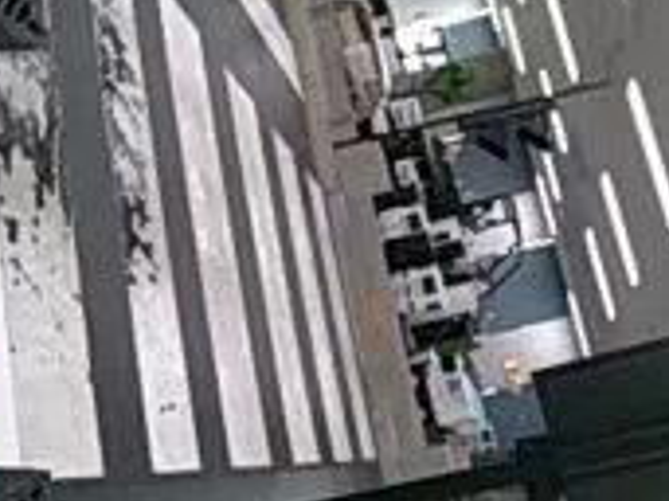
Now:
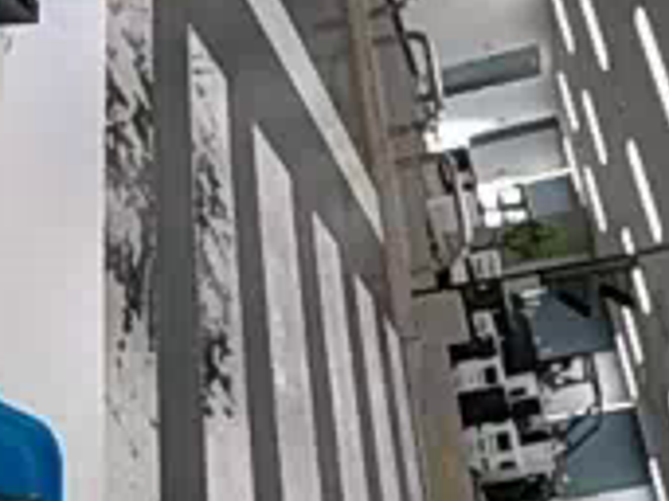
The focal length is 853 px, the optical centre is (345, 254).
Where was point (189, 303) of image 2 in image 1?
[103, 173]
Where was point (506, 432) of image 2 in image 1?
[431, 275]
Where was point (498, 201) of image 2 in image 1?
[418, 46]
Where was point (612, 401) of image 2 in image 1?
[532, 239]
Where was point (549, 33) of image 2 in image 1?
out of view
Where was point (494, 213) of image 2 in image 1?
[414, 58]
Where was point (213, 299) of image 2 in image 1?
[127, 167]
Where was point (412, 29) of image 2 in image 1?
out of view
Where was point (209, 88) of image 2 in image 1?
out of view
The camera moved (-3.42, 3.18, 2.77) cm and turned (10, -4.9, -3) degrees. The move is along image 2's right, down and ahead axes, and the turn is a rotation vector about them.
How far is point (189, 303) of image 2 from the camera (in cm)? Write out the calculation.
In image 1: (103, 173)
Lens distortion: small
With the camera's turn undone = (103, 173) rotated by (-10, 4.9, 3) degrees = (181, 312)
Disparity in y = 312 − 303 = 9 px, too small to triangulate
Depth ≈ 283.9 cm
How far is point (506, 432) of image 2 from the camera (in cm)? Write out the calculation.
In image 1: (431, 275)
Lens distortion: small
With the camera's turn undone = (431, 275) rotated by (-10, 4.9, 3) degrees = (503, 434)
Disparity in x = 503 − 506 = -3 px, too small to triangulate
Depth ≈ 946.4 cm
